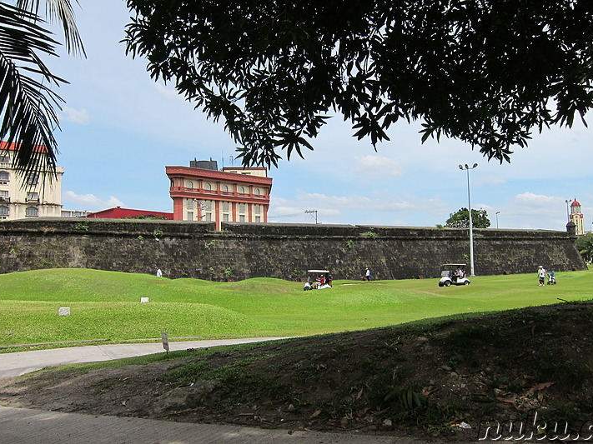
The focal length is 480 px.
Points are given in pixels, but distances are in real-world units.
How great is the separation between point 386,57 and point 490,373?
9.31ft

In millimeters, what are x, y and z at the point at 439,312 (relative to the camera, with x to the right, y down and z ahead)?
(4999, 3169, 16897)

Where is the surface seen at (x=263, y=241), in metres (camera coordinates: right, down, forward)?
(-2.16, 1.24, 31.30)

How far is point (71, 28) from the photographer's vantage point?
14.6ft

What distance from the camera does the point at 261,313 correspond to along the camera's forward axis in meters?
17.5

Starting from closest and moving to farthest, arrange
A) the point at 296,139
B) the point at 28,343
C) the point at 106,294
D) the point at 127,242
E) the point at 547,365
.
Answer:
the point at 547,365, the point at 296,139, the point at 28,343, the point at 106,294, the point at 127,242

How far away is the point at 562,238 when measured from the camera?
1693 inches

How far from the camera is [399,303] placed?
739 inches

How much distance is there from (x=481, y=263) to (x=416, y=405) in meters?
37.6

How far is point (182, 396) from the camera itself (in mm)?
4484

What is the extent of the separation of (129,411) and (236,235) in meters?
26.0

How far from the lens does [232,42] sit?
3.82m

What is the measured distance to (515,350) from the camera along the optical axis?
13.3ft

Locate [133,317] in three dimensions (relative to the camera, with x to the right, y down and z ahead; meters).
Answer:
(-4.60, 2.70, 13.61)

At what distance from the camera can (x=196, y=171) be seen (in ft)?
202

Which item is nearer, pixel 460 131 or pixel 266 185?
pixel 460 131

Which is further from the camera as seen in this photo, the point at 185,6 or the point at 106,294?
the point at 106,294

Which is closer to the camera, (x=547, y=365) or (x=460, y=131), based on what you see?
(x=547, y=365)

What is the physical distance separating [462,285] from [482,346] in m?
24.1

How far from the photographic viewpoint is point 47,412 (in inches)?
188

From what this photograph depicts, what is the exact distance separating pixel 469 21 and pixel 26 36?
402 centimetres

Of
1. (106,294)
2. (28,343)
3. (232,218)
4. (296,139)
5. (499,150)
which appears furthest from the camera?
(232,218)

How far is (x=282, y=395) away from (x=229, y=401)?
478 mm
